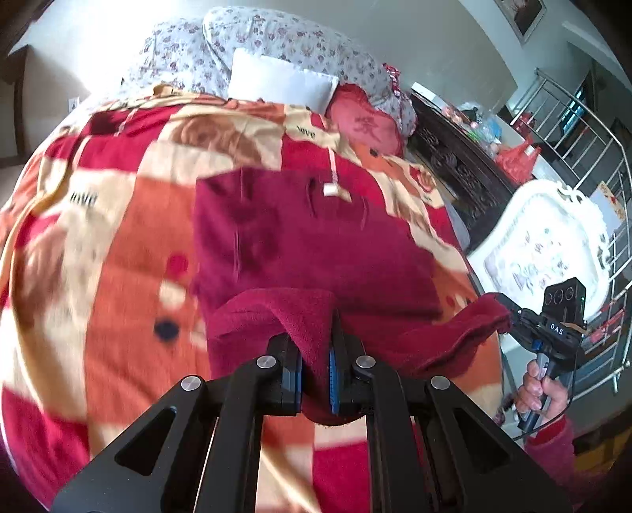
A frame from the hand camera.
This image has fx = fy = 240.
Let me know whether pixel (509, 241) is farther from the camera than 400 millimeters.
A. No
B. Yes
B. Yes

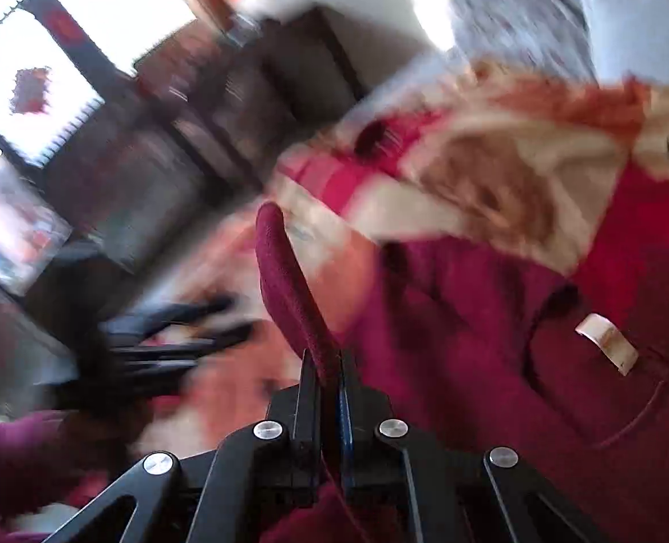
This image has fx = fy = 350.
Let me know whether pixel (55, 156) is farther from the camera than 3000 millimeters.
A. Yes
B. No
B. No

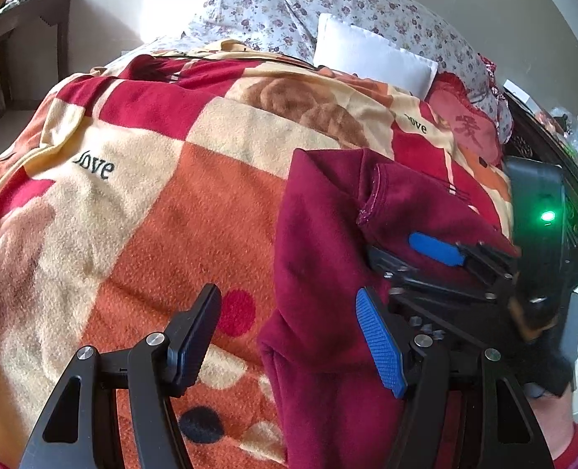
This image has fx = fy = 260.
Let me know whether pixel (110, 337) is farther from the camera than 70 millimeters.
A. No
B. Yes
B. Yes

